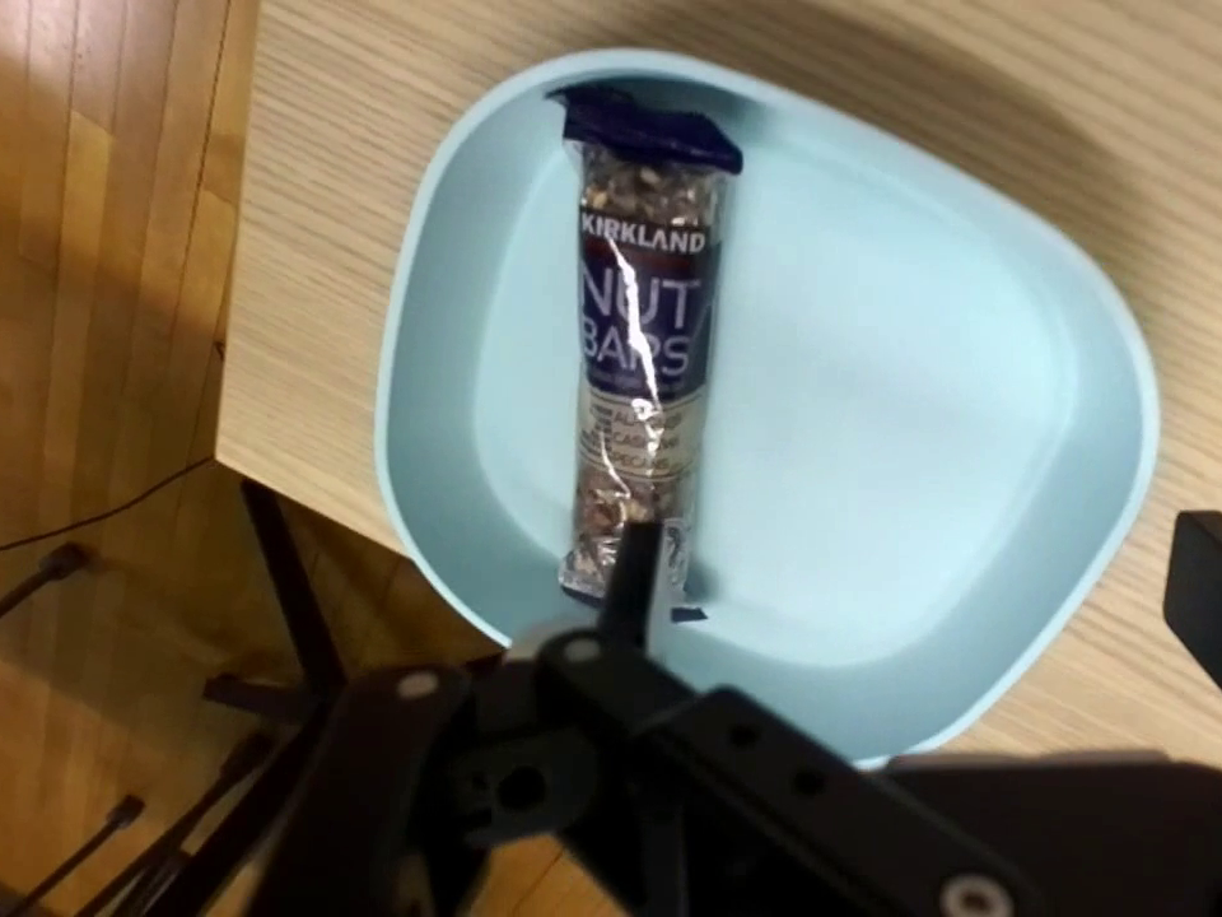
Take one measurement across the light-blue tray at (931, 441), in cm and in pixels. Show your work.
True span: about 19.0 cm
Opposite edges: (395, 282), (1129, 526)
Apparent span = sqrt((1129 - 395)^2 + (526 - 282)^2) = 773 px
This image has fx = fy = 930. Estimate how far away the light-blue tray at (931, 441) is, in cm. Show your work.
Depth = focal length * true span / apparent span = 930 * 19.0 / 773 = 22.9 cm
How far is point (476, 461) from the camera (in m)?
0.274
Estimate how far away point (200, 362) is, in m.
1.275
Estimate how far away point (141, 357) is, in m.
1.302
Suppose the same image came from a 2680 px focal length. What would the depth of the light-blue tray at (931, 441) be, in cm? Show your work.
Depth = focal length * true span / apparent span = 2680 * 19.0 / 773 = 65.9 cm
